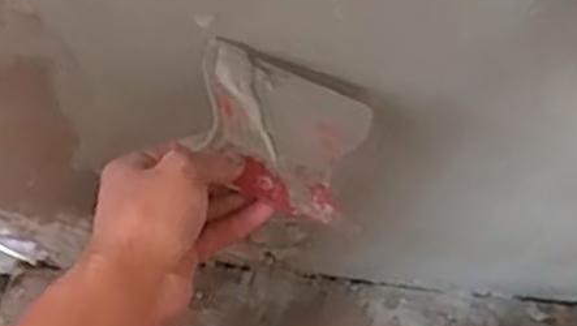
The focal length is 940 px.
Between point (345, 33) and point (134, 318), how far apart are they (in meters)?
0.241

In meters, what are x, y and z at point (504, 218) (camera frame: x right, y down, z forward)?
(0.326, 0.083, 1.426)

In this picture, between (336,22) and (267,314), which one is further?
(267,314)

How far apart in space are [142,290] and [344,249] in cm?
97.5

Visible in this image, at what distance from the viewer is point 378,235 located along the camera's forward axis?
4.719 ft

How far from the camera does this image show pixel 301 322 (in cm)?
143.7

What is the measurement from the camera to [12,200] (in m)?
1.250

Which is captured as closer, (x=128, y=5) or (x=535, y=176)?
(x=128, y=5)

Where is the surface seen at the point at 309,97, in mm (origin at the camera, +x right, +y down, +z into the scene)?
(14, -45, 641)

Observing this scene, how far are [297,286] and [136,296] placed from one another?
3.183ft

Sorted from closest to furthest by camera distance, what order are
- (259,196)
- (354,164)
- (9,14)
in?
(259,196), (9,14), (354,164)

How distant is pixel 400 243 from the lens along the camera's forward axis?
1445 millimetres

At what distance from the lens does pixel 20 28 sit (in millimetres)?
676

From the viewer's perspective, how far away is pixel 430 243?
1.444 meters

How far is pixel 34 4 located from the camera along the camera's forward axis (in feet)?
2.096

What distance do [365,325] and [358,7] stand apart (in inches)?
37.02

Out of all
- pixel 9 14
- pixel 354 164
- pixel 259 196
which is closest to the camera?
pixel 259 196

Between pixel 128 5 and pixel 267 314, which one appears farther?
pixel 267 314

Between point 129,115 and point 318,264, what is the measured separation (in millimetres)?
678

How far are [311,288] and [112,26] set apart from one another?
85.0 cm

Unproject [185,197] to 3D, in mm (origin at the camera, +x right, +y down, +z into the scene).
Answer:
(-57, 19, 523)

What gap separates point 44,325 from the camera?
0.458m

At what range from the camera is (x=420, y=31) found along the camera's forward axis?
589mm
